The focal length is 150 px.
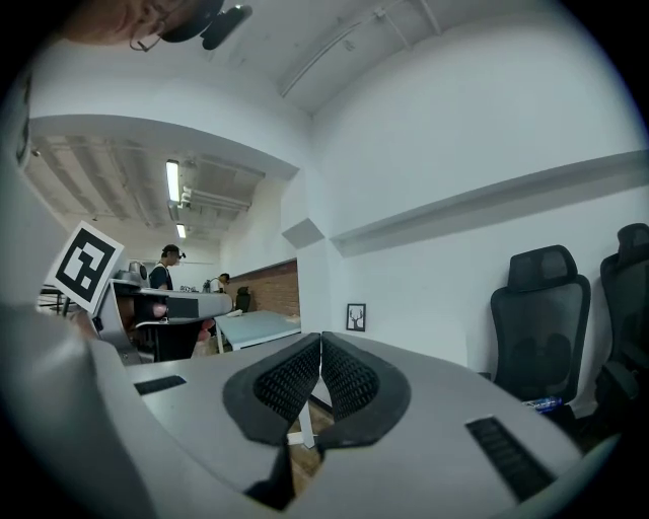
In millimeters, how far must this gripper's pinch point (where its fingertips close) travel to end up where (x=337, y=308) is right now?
1065

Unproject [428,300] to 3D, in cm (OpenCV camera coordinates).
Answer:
(61.8, 25.8, 78.4)

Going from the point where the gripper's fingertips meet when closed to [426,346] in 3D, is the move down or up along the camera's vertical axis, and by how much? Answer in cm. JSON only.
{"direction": "down", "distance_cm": 48.6}

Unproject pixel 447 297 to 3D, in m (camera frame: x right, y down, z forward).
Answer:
(0.696, 0.229, 0.709)

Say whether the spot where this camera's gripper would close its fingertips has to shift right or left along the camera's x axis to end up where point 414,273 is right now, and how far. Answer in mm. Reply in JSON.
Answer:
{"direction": "right", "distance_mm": 565}

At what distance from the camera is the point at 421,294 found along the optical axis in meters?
0.819

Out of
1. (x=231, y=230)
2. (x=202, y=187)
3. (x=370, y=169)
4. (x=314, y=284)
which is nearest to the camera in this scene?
(x=370, y=169)

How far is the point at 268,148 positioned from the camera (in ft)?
3.416

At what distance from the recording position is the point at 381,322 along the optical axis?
3.213ft

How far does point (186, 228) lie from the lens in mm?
3878

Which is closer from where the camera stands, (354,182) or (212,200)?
(354,182)

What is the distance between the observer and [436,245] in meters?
0.777

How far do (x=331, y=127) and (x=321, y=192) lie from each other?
727mm

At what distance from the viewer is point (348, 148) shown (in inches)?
42.40

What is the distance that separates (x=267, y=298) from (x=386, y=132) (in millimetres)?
2478

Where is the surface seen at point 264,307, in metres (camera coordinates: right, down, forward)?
(-0.976, 0.835, 2.355)

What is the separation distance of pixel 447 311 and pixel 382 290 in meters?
0.429

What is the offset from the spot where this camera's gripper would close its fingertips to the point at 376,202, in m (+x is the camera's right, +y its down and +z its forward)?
(0.337, -0.394, 0.790)

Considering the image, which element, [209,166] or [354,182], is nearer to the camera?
[354,182]

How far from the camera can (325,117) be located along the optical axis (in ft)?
4.338

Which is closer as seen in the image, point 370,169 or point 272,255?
point 370,169

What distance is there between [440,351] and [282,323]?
52.59 inches

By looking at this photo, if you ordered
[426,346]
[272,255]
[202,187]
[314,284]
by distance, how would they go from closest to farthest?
[426,346] → [314,284] → [272,255] → [202,187]

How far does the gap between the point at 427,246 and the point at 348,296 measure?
27.10 inches

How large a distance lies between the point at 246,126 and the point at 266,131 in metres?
0.175

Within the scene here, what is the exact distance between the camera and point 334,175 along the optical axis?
1.175 metres

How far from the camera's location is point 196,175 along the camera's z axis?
206.1cm
